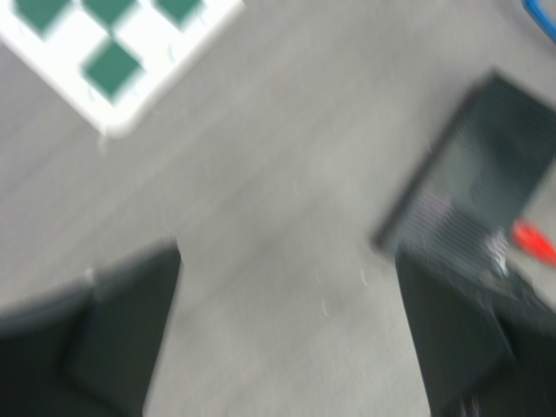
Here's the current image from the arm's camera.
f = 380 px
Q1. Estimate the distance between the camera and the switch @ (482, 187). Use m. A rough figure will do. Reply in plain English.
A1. It's 0.23 meters away.

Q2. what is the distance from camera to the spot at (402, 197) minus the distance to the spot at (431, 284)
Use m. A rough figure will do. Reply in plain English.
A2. Looks like 0.15 meters.

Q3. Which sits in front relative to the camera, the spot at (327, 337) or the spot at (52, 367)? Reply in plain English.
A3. Looks like the spot at (52, 367).

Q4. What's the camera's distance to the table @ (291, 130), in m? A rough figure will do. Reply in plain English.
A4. 0.27 meters.

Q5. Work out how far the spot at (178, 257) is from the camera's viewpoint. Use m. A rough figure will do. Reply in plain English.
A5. It's 0.15 meters away.

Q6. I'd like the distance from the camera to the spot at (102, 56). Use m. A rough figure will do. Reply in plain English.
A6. The spot at (102, 56) sits about 0.28 meters away.

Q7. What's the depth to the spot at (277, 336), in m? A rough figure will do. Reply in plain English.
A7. Somewhere near 0.26 meters.

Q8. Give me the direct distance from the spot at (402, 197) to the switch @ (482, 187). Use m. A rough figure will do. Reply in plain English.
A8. 0.05 meters or so.

